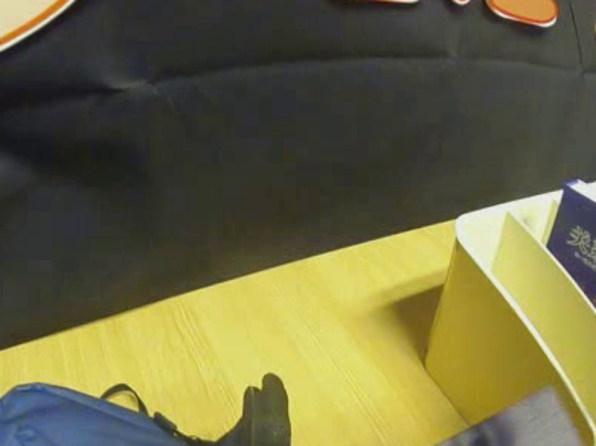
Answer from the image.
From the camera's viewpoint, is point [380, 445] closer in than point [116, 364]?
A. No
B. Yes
B.
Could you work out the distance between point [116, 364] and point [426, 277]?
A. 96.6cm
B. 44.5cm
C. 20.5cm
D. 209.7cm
B.
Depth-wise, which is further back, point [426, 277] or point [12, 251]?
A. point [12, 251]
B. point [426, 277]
B.
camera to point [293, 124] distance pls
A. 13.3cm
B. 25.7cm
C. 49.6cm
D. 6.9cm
C.
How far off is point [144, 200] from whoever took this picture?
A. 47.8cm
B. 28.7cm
A.
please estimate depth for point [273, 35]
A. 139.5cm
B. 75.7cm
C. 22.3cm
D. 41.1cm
D.
